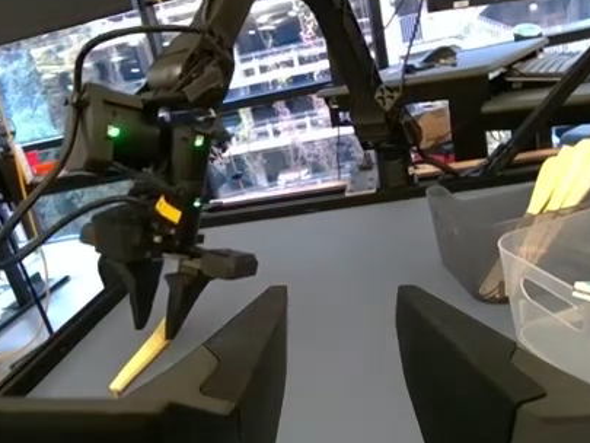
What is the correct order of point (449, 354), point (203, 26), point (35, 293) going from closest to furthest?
1. point (449, 354)
2. point (203, 26)
3. point (35, 293)

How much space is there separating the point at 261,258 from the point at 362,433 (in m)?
0.356

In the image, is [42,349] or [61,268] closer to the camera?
[42,349]

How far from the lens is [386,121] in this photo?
693 mm

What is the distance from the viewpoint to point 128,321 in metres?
0.551

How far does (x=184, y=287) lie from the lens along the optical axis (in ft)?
1.461

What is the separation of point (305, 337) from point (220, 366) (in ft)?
1.267

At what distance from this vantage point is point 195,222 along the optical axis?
0.443m

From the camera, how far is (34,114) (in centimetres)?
336.4

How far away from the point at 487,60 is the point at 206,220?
0.812 metres

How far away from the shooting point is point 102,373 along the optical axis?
0.454m

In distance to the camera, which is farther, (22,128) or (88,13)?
(22,128)

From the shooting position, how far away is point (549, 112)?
689mm

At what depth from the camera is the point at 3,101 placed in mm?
3288

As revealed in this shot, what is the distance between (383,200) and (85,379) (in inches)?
19.62

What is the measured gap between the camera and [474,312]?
16.82 inches

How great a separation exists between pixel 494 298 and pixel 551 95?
403 mm

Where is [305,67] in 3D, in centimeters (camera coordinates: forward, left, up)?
(311.8, -6.6, 101.7)

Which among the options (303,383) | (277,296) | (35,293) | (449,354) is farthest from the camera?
(35,293)

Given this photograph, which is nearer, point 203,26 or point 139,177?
point 139,177

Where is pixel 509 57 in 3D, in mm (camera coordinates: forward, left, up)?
(1173, -536, 411)

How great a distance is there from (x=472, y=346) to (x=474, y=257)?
0.386 m

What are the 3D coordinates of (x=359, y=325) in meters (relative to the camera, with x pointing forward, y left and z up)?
(0.443, -0.060, -0.098)
